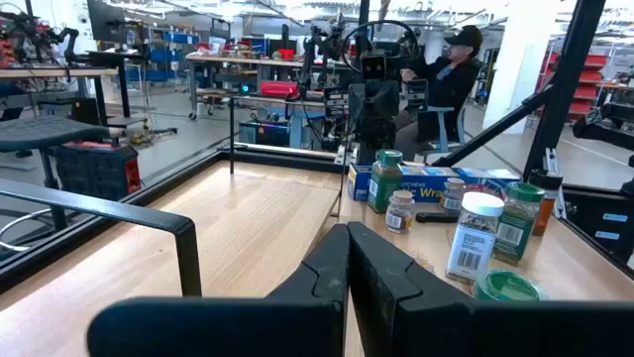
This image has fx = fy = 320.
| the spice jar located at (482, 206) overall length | 4 inches |
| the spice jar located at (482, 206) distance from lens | 14 inches |
